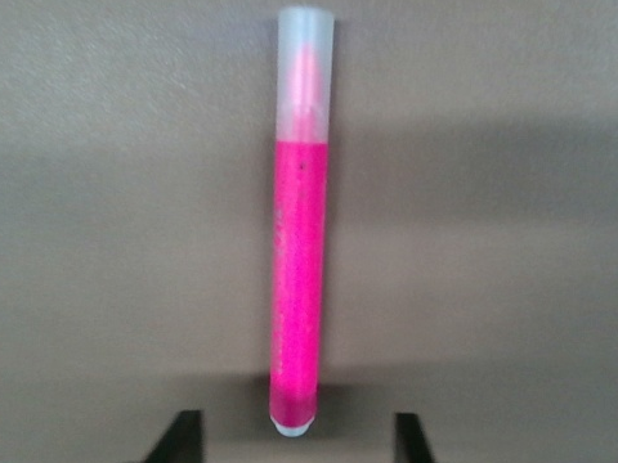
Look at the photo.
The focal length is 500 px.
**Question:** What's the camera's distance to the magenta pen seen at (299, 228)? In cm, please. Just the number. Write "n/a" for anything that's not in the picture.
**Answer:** 14.8

